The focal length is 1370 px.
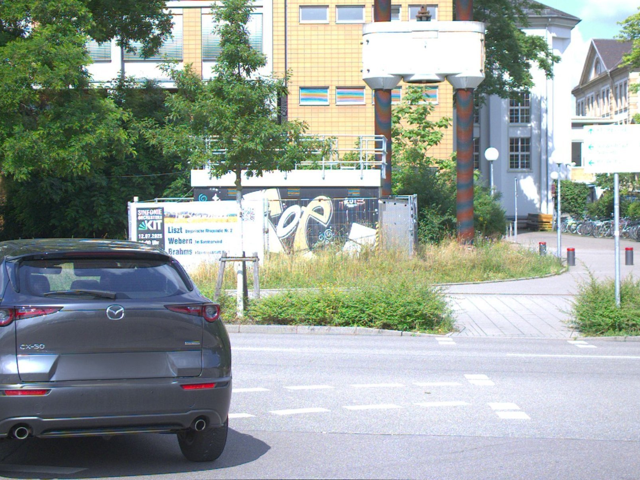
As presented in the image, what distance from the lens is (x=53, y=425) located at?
8050 millimetres

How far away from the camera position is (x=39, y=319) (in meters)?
8.16

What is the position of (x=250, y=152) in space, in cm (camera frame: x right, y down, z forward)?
(-117, -147, 2299)

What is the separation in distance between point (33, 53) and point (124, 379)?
2760 cm

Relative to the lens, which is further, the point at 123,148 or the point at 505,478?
the point at 123,148

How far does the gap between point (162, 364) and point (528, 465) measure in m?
2.60

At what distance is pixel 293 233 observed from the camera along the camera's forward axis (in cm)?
3417

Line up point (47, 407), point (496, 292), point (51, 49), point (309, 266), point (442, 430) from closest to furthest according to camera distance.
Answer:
point (47, 407) → point (442, 430) → point (496, 292) → point (309, 266) → point (51, 49)

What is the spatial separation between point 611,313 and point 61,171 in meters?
24.3

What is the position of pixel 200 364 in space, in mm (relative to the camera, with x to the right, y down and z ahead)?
(-735, 763, 8429)

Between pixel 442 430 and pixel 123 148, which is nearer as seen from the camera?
pixel 442 430

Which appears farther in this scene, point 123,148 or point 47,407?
point 123,148

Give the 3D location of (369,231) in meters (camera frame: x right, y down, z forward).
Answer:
(1.23, -0.21, 33.98)

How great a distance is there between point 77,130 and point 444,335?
1695 centimetres

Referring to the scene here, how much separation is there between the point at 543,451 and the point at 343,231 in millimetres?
24211

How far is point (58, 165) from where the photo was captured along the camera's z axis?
1392 inches

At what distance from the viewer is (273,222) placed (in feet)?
108

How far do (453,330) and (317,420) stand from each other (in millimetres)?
10853

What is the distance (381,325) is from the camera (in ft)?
74.8

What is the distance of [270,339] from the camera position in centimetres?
2145

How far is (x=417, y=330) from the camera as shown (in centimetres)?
2254

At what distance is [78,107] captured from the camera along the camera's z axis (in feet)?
118

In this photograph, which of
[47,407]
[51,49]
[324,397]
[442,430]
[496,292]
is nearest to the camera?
[47,407]
